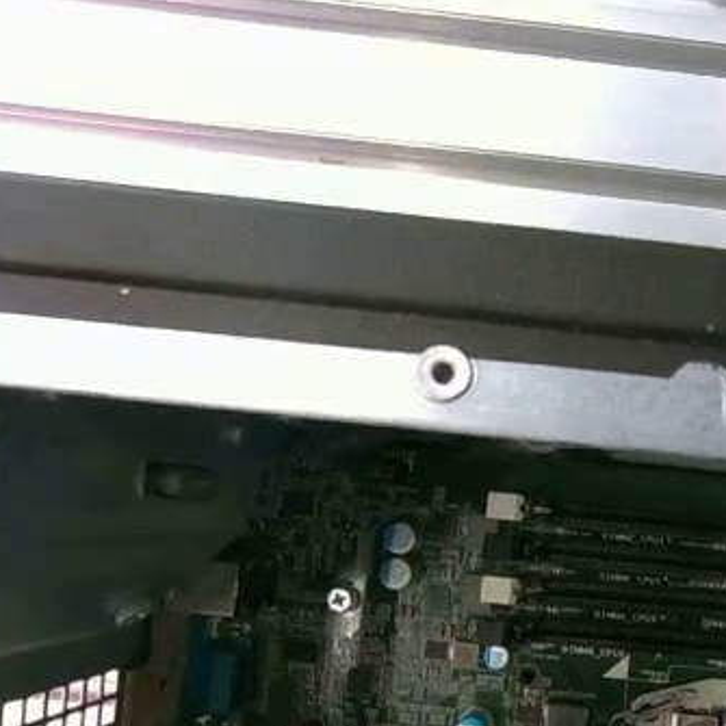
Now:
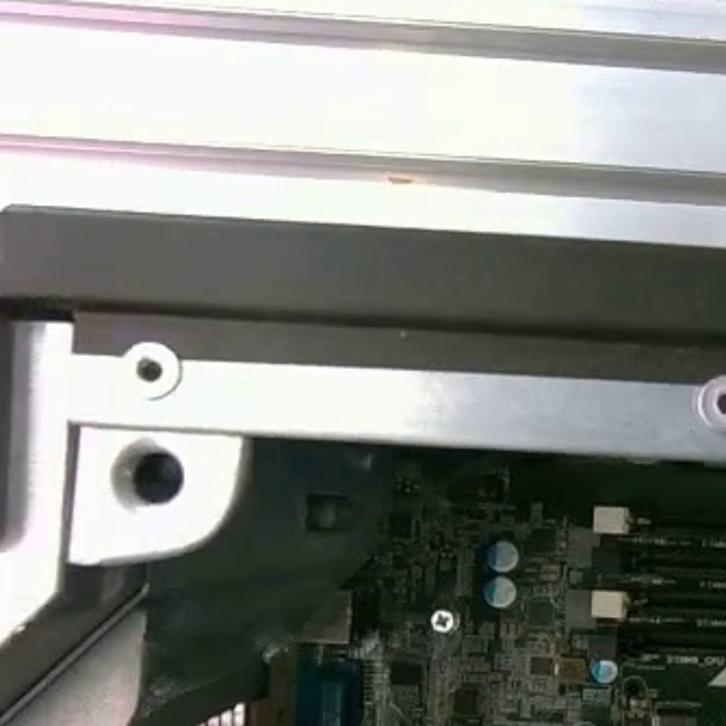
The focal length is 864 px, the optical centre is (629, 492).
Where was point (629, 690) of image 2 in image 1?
[524, 677]
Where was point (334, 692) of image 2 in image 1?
[225, 665]
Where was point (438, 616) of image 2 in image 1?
[335, 595]
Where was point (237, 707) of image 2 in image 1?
[109, 673]
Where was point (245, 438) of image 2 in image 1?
out of view
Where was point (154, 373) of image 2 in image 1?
out of view
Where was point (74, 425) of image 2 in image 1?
out of view
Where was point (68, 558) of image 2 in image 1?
out of view
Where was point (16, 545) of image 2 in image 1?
out of view
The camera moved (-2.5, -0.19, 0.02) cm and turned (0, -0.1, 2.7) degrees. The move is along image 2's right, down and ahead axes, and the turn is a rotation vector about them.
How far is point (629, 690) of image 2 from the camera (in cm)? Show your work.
Same point in image 1: (524, 677)
Lens distortion: small
With the camera's turn undone = (524, 677) rotated by (0, 0.1, -2.7) degrees = (534, 682)
Disparity in x = 534 - 629 = -95 px
Pixels from centre = 534 - 629 = -95 px
Depth = (focal length * move right - pixels from centre * move ahead) / disparity = (864 * (-2.5) - (-95) * 0.02) / (-95) = (-2160 - (-1.9)) / (-95) = -2158.1 / (-95) = 22.7 cm
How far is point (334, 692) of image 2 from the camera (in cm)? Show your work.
Same point in image 1: (225, 665)
Lens distortion: small
With the camera's turn undone = (225, 665) rotated by (0, 0.1, -2.7) degrees = (235, 684)
Disparity in x = 235 - 334 = -99 px
Pixels from centre = 235 - 629 = -394 px
Depth = (focal length * move right - pixels from centre * move ahead) / disparity = (864 * (-2.5) - (-394) * 0.02) / (-99) = (-2160 - (-7.88)) / (-99) = -2152.12 / (-99) = 21.7 cm
